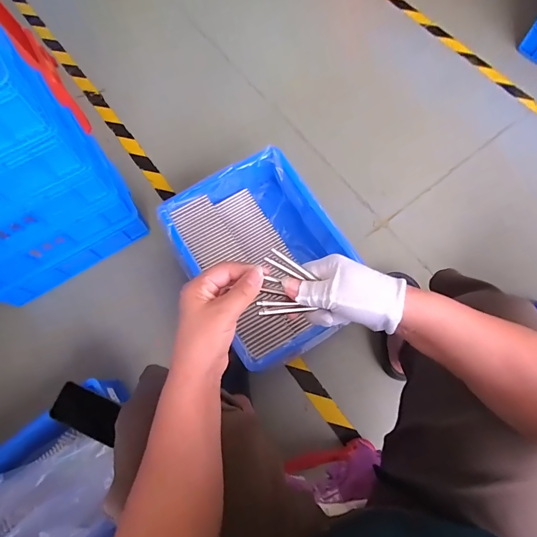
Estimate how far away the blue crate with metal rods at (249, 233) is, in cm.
75.4
